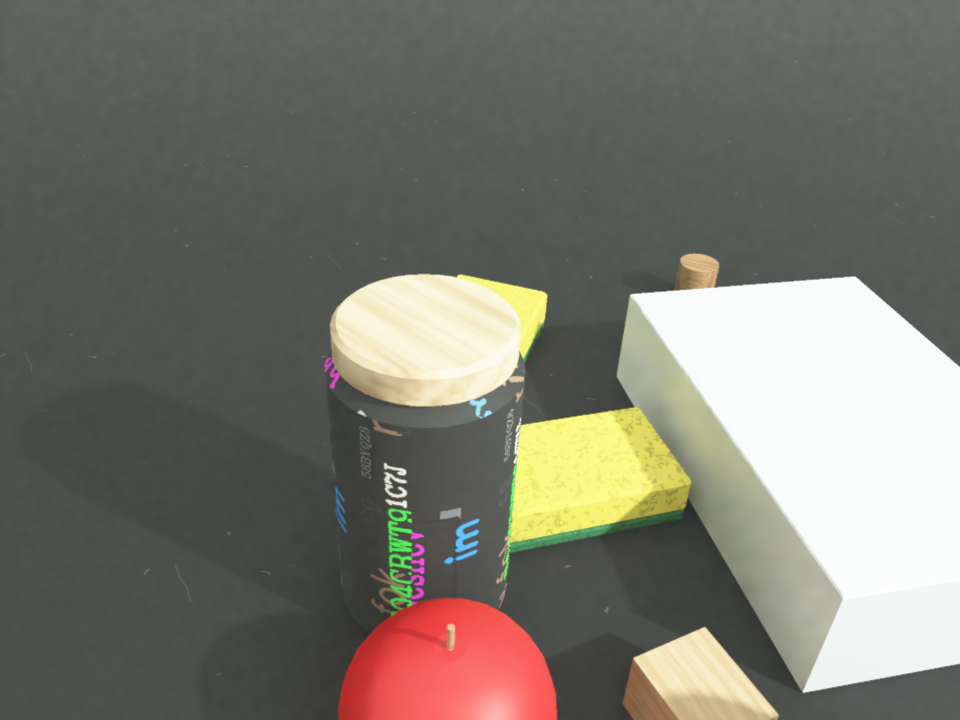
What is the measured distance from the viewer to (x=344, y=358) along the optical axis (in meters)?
0.29

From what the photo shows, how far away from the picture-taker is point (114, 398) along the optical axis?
48.9 cm

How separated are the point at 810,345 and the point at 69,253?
51.2 centimetres

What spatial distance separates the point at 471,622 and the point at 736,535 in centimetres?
16.0

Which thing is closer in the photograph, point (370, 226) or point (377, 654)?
point (377, 654)

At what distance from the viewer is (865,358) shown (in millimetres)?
448

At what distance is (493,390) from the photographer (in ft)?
0.97

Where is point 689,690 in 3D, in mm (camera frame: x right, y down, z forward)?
(77, 122, 315)

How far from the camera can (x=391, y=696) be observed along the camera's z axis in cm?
27.0

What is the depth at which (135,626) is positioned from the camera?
14.29 inches

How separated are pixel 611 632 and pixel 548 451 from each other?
95 millimetres

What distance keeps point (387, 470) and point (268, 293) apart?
325 millimetres

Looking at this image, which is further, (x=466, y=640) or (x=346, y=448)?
(x=346, y=448)

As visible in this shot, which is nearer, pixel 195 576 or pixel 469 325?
pixel 469 325

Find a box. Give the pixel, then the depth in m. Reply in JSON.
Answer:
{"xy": [814, 464], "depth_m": 0.376}

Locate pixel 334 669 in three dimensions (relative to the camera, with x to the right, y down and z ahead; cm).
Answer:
(-6.0, 12.7, 35.0)

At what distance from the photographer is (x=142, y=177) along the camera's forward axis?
741mm

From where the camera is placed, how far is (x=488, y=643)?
283 mm
